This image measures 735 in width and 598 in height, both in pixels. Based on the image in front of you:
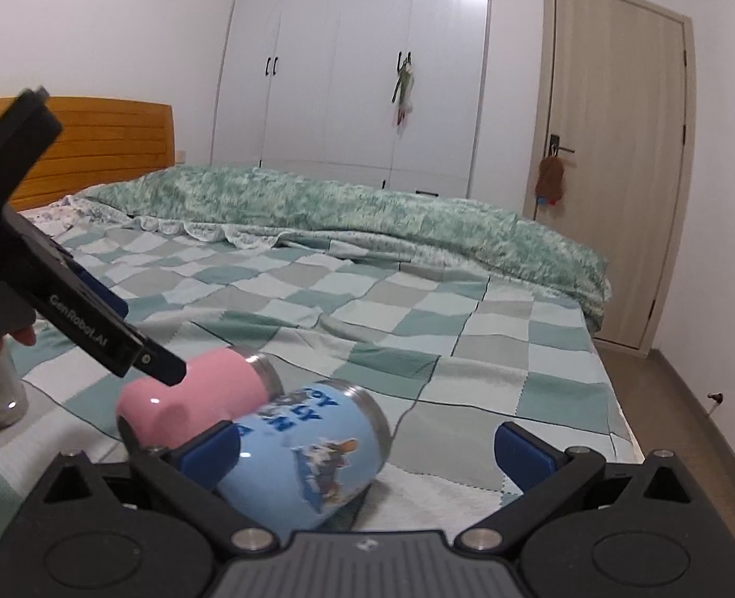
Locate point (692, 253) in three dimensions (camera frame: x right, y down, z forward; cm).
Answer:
(165.6, -27.7, 147.5)

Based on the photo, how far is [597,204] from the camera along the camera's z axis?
1736 millimetres

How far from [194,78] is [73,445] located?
255.9 cm

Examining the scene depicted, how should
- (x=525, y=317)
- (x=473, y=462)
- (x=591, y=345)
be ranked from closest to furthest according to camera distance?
(x=473, y=462) → (x=591, y=345) → (x=525, y=317)

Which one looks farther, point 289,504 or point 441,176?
point 441,176

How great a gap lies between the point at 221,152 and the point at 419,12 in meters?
1.552

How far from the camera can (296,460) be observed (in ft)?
0.592

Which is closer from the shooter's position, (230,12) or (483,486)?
(483,486)

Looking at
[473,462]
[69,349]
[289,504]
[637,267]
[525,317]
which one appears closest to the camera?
[289,504]

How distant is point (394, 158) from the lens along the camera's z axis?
80.56 inches

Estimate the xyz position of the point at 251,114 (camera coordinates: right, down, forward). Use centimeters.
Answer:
(-74.8, -120.9, 225.9)

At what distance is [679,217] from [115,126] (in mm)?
2980

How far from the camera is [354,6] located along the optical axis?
1860mm

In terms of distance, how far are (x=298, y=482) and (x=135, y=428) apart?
0.116 metres

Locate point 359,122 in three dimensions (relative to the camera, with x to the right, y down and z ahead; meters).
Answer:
(-0.047, -1.000, 2.056)

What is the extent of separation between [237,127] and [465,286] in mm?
2183

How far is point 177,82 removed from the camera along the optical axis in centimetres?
194.9

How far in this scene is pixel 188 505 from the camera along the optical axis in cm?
6.1

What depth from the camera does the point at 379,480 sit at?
261mm

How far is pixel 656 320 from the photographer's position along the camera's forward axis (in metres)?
1.744

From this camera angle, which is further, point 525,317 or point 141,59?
point 141,59

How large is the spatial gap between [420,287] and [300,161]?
68.98 inches

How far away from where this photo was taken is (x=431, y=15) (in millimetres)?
1748
